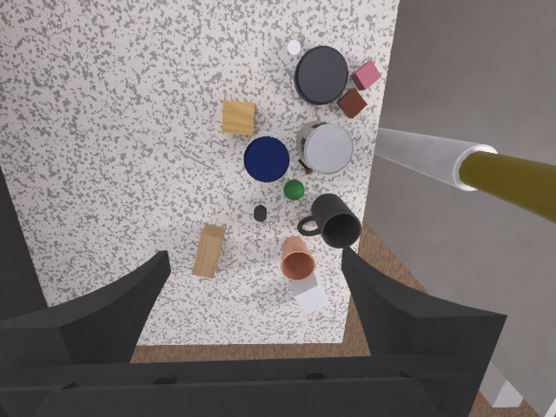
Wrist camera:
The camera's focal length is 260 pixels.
[request] What is the depth value of the bolt located at (306,168)? (Unit: inches)
[reply] Estimated at 19 inches.
[request] Determine whether the mug located at (337,226) is located at a distance greater than 30 inches from the camera.
[reply] no
[request] What's the spatial distance between the block located at (238,117) and the ball located at (294,189)? (Unit: inches)
[reply] Close to 6 inches.
[request] Taking 30 inches as the threshold, is the ball located at (294,189) beyond it from the camera?
[reply] no
[request] For this image, determine the depth of the surface at (28,105). (Unit: inches)
[reply] Estimated at 17 inches.
[request] Please compute the straight-line distance between the surface at (361,58) and the bolt located at (306,168). (Unit: inches)
[reply] roughly 8 inches
[request] The can located at (266,156) or the cap located at (260,213): which one is farther away from the camera?
[reply] The cap is further.
[request] farther from camera: the surface at (389,237) than the block located at (238,117)?
[reply] yes
